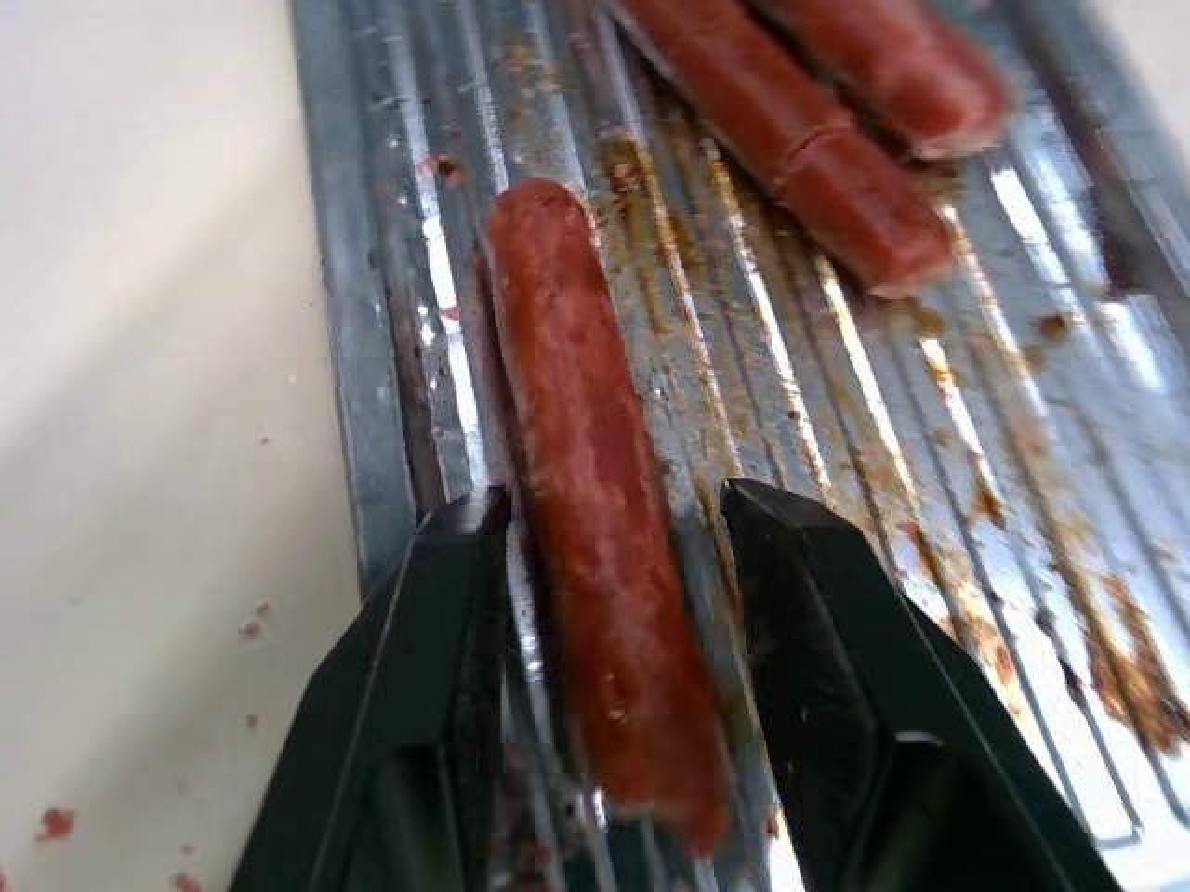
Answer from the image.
In camera-relative terms, what left/right, up/down and forward/back movement carries the sausage seen at x=638, y=682 to the position of the tray seen at x=993, y=422? In mm, please. right 63, then up 33, then forward 34
I need to know whether the sausage is narrow enough for fingers that open to 30 mm. Is it? Return a boolean. True
